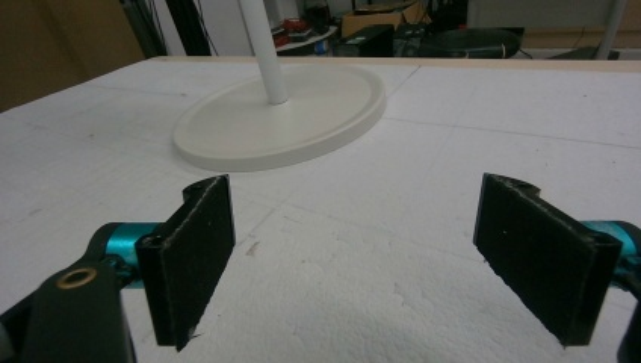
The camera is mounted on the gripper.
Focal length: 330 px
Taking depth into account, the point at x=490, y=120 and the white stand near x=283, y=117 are 16.7 cm apart.
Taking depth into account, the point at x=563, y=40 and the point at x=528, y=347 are 245.8 cm apart.
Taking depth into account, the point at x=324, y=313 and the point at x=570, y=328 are 9.3 cm apart.
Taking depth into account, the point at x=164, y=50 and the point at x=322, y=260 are 172.5 cm apart.
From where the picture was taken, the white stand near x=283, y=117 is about 28.8 cm away.
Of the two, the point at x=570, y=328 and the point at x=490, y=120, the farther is the point at x=490, y=120.
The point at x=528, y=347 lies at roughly 11.7 cm from the camera.
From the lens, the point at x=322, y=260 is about 16.5 cm away.
